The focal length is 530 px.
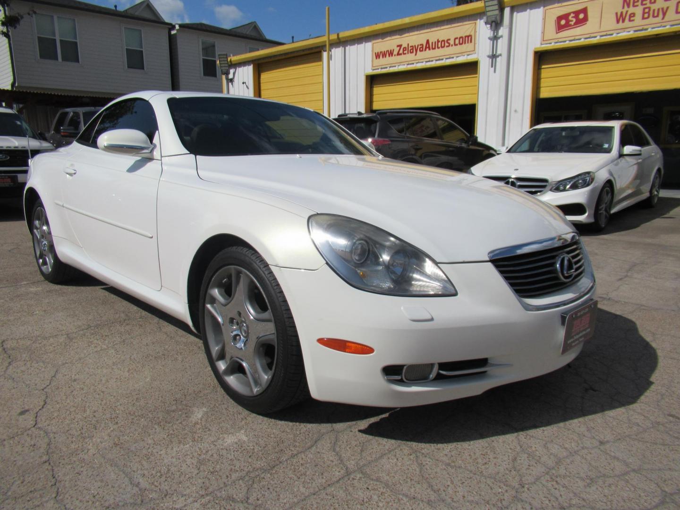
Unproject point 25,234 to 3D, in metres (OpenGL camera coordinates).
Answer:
(-4.21, 0.27, -7.08)

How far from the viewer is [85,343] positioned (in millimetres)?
3250

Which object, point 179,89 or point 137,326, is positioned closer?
point 137,326

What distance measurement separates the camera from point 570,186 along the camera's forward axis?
22.0 feet

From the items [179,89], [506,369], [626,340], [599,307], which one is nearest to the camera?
[506,369]

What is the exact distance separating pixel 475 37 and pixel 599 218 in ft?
22.3

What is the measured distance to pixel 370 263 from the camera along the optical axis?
203cm

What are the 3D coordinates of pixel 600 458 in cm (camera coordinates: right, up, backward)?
(103, -80, -209)

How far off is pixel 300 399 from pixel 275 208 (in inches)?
32.5

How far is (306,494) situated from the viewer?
189 centimetres

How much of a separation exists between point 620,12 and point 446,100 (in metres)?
4.10

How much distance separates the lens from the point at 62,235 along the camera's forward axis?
13.2 ft

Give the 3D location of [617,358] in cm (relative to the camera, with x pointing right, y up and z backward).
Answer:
(160, -59, -304)

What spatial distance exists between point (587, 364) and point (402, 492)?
1.59 meters

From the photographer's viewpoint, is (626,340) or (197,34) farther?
(197,34)

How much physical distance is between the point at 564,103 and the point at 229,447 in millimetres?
17864

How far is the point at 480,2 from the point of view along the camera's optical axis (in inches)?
455

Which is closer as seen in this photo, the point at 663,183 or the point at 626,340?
the point at 626,340

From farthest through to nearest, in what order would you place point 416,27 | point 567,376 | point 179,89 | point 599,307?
point 179,89 > point 416,27 > point 599,307 > point 567,376

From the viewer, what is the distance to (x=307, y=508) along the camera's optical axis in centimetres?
182

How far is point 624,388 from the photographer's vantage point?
268cm

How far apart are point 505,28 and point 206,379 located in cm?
1122

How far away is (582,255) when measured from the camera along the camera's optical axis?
267cm
